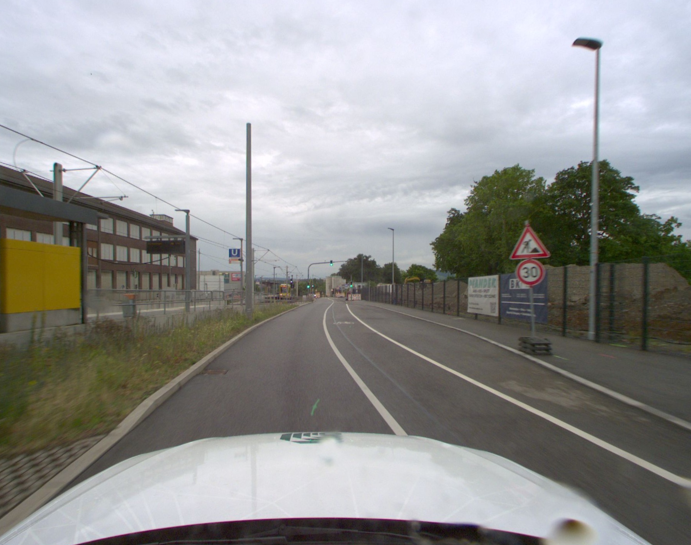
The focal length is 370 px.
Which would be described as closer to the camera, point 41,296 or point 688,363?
point 688,363

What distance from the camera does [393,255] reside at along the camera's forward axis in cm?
4174

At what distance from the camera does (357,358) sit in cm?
851

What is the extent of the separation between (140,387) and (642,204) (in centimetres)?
6871

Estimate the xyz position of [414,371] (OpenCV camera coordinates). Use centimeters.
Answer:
(124, 183, 706)

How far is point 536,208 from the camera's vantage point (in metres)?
64.5

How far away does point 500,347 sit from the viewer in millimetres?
9481

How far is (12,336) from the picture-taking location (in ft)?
22.9

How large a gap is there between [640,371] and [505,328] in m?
7.52

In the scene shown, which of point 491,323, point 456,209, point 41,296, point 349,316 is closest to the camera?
point 41,296

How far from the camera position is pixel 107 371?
5348mm

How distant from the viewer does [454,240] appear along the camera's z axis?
80.5 meters

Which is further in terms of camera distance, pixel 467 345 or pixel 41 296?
pixel 467 345

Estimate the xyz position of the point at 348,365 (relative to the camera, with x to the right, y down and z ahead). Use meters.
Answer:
(0.03, 1.89, 7.64)

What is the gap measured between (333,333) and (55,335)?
8.47 meters

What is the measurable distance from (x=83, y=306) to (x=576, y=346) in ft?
41.2

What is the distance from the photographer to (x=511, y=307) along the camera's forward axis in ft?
50.1

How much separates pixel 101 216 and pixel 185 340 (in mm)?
4456

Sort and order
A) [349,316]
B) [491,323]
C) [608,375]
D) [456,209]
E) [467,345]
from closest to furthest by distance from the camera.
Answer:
[608,375] → [467,345] → [491,323] → [349,316] → [456,209]

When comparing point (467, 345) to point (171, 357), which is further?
point (467, 345)

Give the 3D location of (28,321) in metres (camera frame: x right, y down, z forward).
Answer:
(-7.06, 1.07, 7.55)

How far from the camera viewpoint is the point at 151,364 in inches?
269

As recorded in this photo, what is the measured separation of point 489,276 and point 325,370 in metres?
12.3
